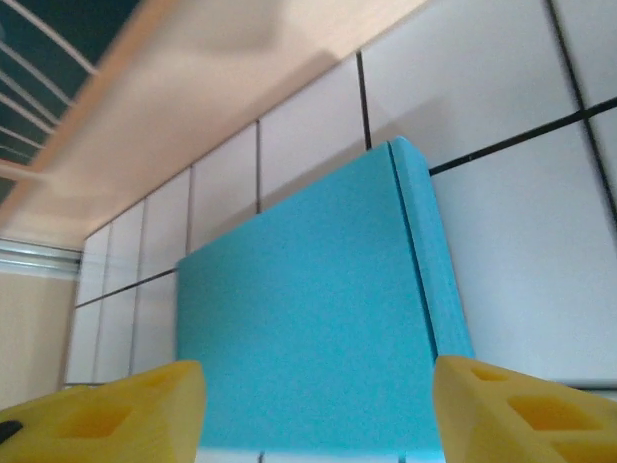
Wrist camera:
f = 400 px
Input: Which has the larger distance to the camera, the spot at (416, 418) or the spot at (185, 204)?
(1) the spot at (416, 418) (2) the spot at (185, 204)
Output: 2
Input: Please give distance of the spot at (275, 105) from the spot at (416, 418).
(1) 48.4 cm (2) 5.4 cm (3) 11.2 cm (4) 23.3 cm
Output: 4
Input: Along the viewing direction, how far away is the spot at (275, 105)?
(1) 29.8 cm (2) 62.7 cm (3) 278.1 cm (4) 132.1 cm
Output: 1
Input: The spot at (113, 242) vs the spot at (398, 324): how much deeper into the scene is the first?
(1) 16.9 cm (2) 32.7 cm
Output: 2
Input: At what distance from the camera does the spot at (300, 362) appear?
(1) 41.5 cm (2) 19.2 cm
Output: 2
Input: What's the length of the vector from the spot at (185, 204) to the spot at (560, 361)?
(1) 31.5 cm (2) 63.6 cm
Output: 1
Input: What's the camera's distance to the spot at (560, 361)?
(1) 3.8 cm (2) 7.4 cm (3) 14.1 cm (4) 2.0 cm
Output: 3
